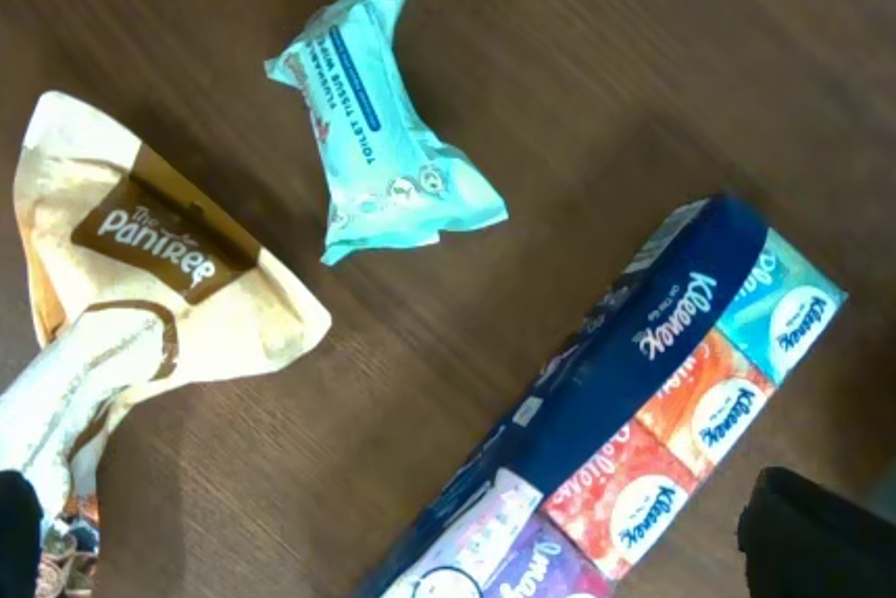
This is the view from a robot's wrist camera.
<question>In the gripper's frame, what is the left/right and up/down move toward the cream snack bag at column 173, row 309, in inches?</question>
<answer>It's 3.8 in left and 2.4 in down.</answer>
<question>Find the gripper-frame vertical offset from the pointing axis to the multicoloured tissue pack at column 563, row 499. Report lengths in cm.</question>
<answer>It's 12.7 cm down in the gripper's frame.</answer>
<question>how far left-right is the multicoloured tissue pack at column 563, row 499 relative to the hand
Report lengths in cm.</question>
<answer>Around 5.8 cm right.</answer>
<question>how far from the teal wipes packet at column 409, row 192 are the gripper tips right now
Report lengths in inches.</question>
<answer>7.9 in away.</answer>
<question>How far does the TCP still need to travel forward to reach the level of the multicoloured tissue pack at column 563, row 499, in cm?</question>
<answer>Around 13.0 cm forward.</answer>
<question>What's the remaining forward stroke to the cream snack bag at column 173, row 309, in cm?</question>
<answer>That'd be 16.6 cm.</answer>
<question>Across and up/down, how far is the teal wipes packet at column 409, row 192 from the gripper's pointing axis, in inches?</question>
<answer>You'd move 0.1 in left and 0.9 in down.</answer>
